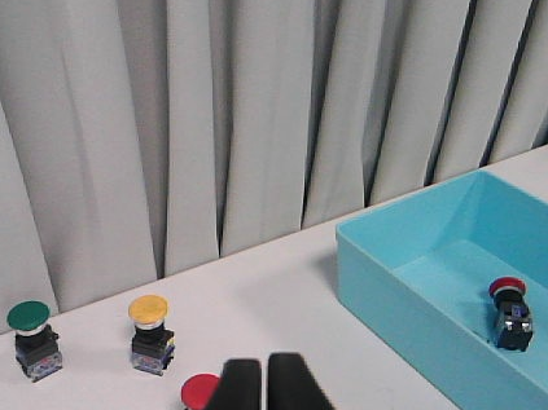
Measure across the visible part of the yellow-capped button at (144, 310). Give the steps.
Physical size ≈ 3.7 cm
Opposite edges: (128, 310), (167, 310)
Size in pixels = 167 - 128 = 39 px
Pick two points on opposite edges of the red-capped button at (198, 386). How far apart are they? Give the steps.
Physical size ≈ 3.3 cm
Opposite edges: (188, 407), (205, 374)
Size in pixels = √((205 - 188)² + (407 - 374)²) = 37 px
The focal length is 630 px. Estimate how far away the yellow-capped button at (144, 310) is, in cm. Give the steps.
Depth = focal length · physical size / size in pixels = 630 · 3.7 / 39 = 59.8 cm
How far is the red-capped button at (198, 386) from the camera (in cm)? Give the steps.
Depth = focal length · physical size / size in pixels = 630 · 3.3 / 37 = 56.2 cm
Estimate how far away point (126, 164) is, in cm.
64.0
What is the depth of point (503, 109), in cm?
98.7
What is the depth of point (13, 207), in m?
0.599
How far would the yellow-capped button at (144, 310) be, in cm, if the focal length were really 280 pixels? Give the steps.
Depth = focal length · physical size / size in pixels = 280 · 3.7 / 39 = 26.6 cm
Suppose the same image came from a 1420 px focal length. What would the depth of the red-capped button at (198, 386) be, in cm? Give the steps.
Depth = focal length · physical size / size in pixels = 1420 · 3.3 / 37 = 126.6 cm
